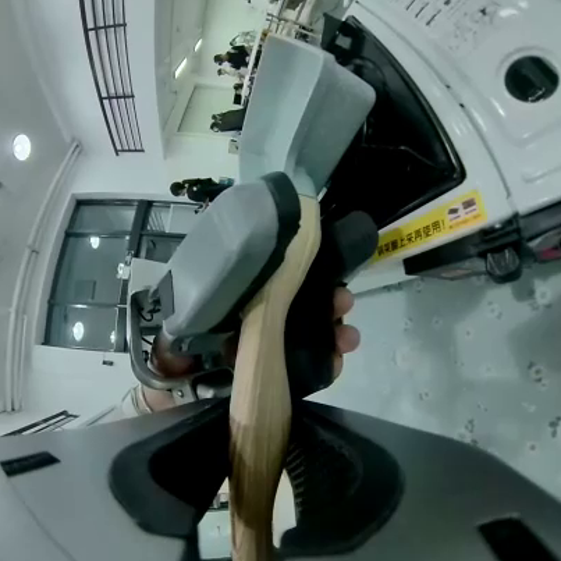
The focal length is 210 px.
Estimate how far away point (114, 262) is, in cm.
320.0
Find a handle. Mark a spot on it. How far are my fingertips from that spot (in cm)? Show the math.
Where the fingertips would meet: pixel (252, 394), depth ≈ 10.7 cm
Handle: pixel (267, 361), depth ≈ 8.3 cm
Ahead = object depth - fingertip depth = 8.3 - 10.7 = -2.4 cm
Right of the fingertips ≈ 0.8 cm
Down from the fingertips ≈ -2.6 cm
Total distance = √(ahead² + right² + down²) = √((-2.4)² + 0.8² + (-2.6)²) = 3.6 cm
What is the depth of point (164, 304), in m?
0.095
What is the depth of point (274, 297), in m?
0.089
